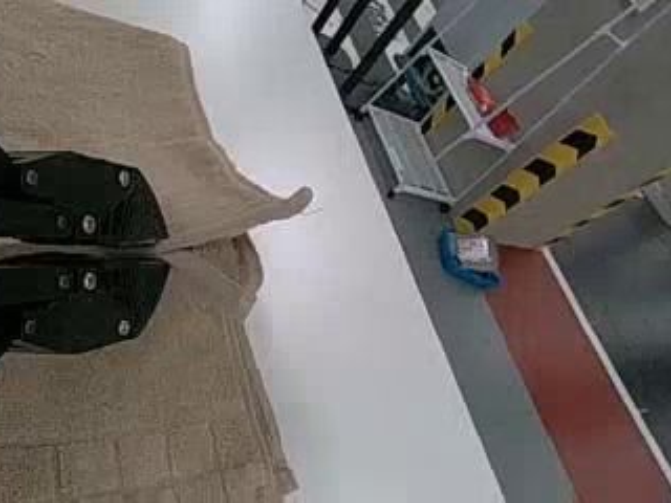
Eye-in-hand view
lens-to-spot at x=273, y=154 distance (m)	0.48
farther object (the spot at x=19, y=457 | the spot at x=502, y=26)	spot at x=502, y=26
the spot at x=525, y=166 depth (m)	2.09
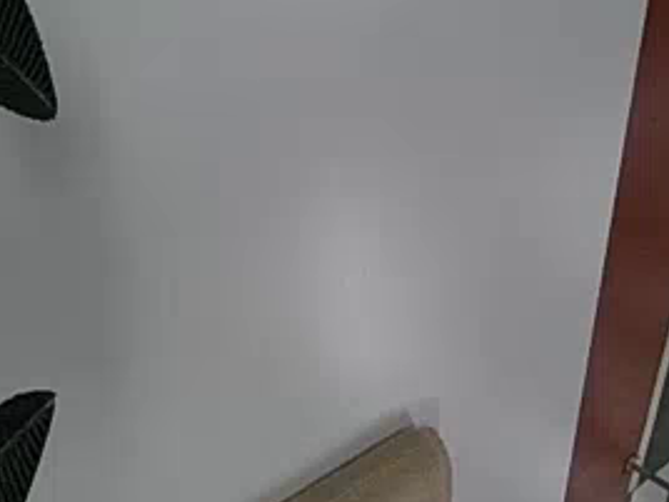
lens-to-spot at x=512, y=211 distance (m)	0.42
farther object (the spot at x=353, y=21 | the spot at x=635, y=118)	spot at x=635, y=118
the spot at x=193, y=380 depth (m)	0.29
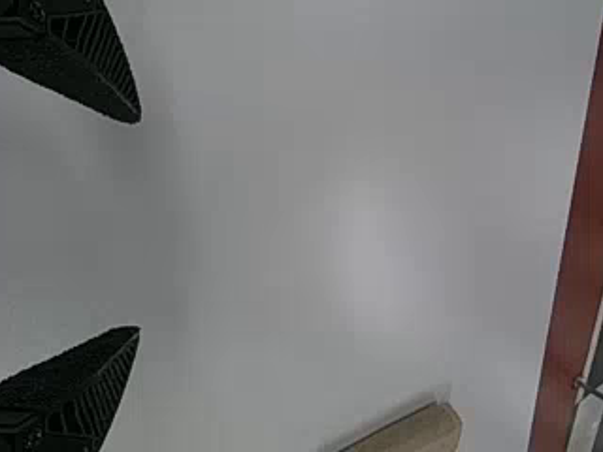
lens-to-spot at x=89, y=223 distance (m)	0.22
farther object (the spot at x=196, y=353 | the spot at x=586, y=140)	spot at x=586, y=140
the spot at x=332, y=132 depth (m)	0.28
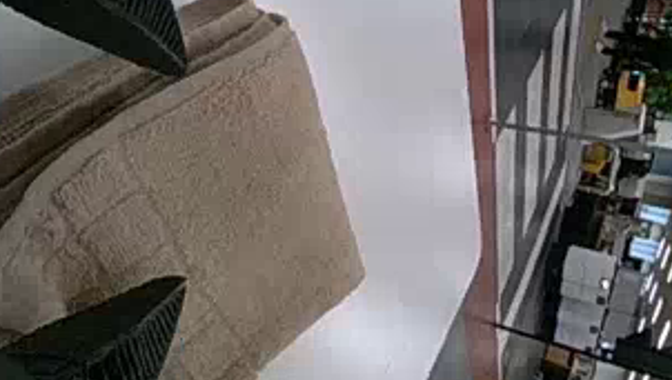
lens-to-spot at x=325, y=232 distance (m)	0.30
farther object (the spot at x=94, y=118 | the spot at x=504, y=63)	spot at x=504, y=63
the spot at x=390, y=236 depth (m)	0.50
